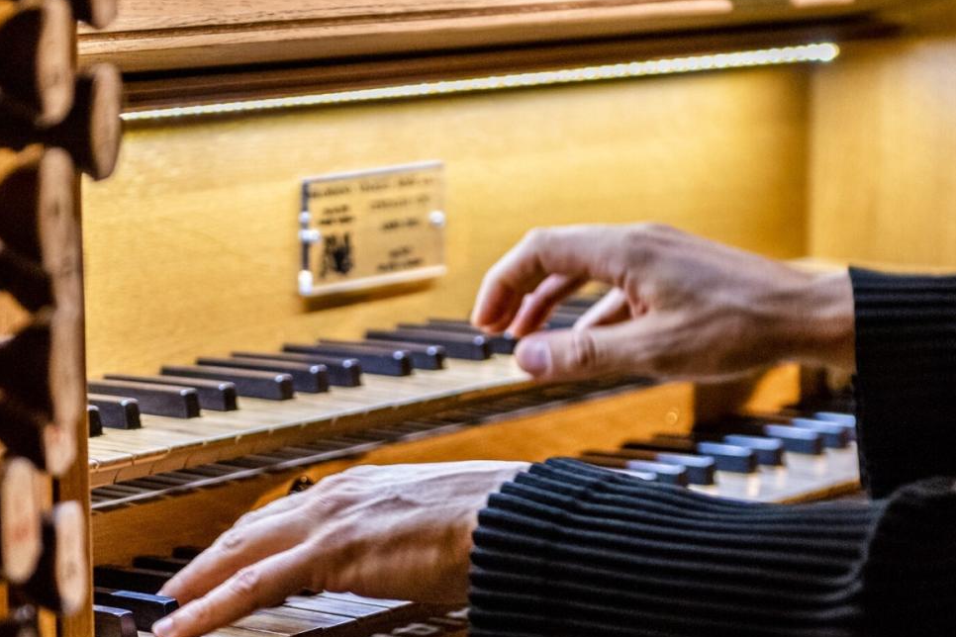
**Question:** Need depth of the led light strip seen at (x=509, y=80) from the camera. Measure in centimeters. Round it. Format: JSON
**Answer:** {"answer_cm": 186}

